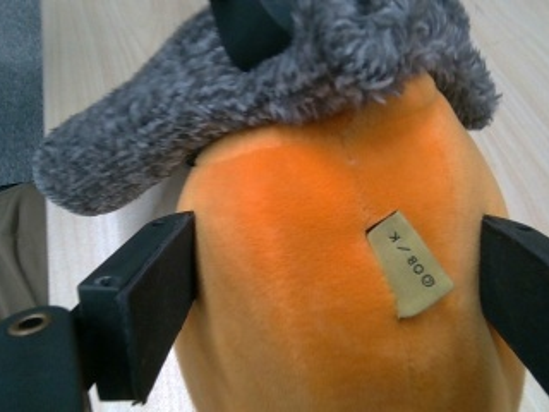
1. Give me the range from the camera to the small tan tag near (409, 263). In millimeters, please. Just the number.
91
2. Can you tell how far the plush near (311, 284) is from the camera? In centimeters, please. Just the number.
8.9
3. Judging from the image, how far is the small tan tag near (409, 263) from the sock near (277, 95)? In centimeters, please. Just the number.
5.1
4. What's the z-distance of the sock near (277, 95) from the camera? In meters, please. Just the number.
0.083
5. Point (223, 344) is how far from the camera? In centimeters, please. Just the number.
8.7
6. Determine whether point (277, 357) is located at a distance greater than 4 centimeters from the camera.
yes
